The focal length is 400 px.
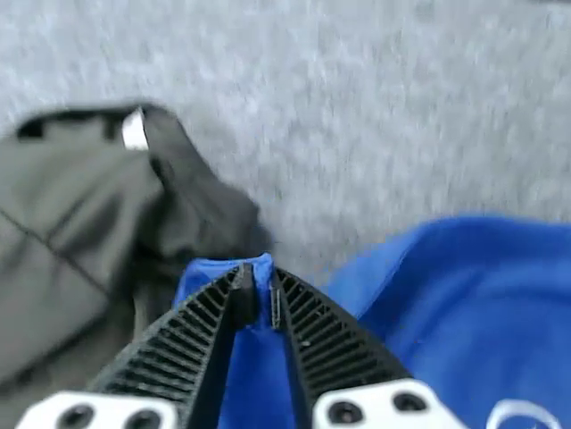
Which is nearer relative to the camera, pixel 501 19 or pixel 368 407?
pixel 368 407

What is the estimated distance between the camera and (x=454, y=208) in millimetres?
179

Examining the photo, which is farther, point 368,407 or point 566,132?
point 566,132

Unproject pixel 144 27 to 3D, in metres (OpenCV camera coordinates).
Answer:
(-0.068, -0.096, 0.215)

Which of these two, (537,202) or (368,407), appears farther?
(537,202)

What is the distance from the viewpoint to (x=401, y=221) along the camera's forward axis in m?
0.181

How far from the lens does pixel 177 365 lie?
0.086m

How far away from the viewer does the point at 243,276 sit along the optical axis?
0.400 ft

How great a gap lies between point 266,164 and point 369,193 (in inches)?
1.97

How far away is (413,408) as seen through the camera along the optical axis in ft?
0.242

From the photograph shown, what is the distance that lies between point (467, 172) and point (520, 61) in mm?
62

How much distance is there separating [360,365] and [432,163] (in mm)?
126

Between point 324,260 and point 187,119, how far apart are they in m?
0.096

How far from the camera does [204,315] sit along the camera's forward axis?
104 mm

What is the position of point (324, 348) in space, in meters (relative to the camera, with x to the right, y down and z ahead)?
(0.011, 0.031, 0.091)

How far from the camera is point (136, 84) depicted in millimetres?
207

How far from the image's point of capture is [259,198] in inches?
7.45
